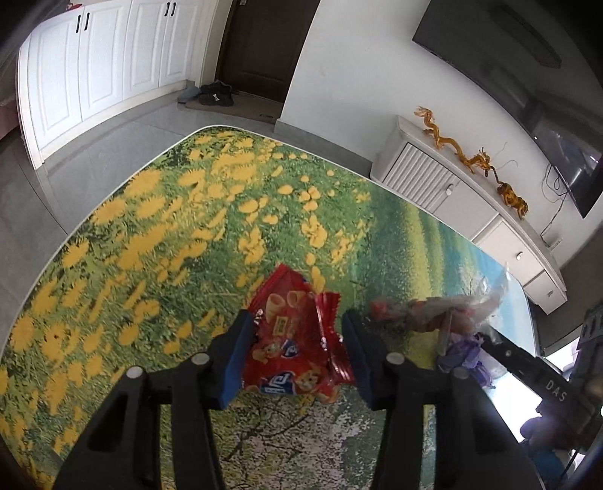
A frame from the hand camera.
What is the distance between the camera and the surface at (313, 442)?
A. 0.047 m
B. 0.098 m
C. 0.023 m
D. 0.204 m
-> B
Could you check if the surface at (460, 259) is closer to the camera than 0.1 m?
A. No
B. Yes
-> A
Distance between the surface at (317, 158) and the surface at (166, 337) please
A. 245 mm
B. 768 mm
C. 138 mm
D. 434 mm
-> A
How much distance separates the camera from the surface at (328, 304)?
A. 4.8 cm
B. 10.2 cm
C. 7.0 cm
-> B
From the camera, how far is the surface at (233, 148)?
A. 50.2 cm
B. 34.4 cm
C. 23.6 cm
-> C
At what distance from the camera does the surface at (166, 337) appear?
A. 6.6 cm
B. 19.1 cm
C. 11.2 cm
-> C
